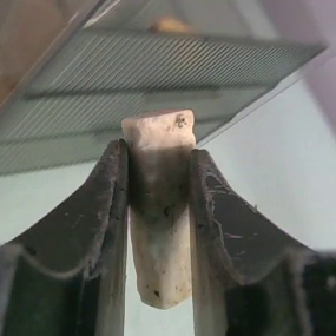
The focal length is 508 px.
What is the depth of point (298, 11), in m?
0.764
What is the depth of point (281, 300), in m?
0.038
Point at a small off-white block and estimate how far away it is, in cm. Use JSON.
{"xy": [162, 223], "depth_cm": 13.8}
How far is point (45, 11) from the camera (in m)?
0.204
